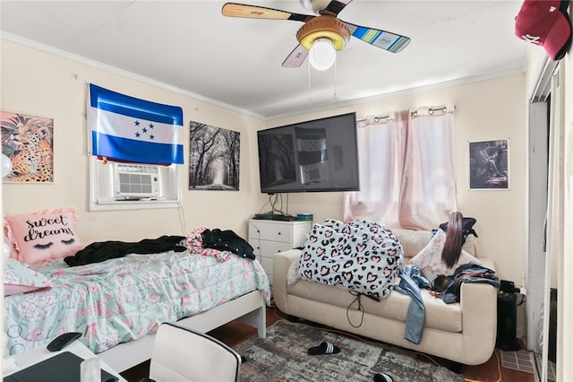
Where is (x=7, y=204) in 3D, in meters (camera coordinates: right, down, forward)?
(-1.98, 0.09, 2.28)

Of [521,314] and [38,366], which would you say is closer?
[38,366]

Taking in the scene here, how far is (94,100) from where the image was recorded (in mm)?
2762

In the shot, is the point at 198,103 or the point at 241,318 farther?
the point at 198,103

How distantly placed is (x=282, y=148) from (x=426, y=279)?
6.73 feet

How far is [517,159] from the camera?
292 centimetres

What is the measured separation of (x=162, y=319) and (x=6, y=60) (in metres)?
2.14

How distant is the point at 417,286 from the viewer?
262cm

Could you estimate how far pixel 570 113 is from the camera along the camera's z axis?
108 centimetres

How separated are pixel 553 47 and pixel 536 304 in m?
2.22

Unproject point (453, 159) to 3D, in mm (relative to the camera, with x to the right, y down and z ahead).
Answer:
(1646, -313, 3166)

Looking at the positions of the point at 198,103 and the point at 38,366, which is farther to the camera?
the point at 198,103

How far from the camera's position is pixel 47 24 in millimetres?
2205

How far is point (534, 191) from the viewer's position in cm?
250

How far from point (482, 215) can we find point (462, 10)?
6.17 ft

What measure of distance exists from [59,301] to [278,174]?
8.55 ft

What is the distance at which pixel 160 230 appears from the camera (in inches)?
129

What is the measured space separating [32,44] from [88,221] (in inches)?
55.9

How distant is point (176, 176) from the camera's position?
3.44 m

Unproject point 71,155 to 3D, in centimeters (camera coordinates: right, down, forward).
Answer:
(-178, -29, 266)

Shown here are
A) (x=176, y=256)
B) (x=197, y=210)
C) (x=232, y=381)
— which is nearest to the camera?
(x=232, y=381)

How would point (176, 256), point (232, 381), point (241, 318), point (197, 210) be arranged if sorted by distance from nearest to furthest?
point (232, 381) < point (176, 256) < point (241, 318) < point (197, 210)

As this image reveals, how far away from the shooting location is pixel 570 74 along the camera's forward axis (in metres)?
1.07
